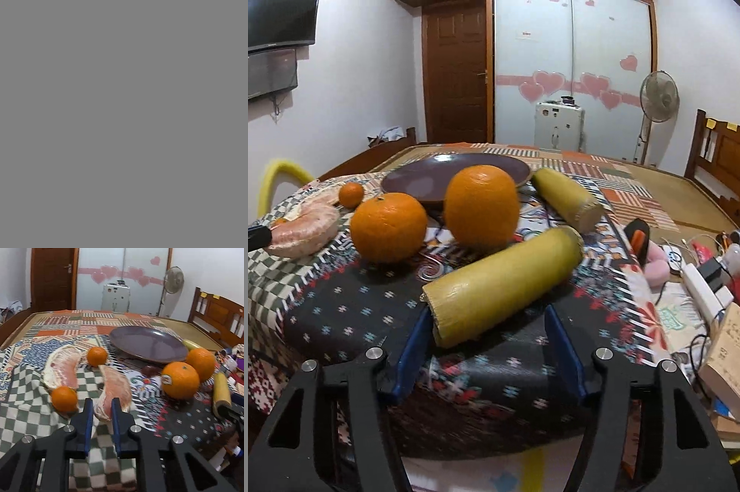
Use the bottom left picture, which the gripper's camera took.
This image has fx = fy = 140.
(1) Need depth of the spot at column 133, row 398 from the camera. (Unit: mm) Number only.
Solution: 194
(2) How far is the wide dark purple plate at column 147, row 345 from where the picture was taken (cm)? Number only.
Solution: 33.0
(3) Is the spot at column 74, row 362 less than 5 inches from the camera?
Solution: No.
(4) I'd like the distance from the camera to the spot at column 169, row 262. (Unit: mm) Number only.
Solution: 1723
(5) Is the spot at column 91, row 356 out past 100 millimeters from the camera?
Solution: Yes.
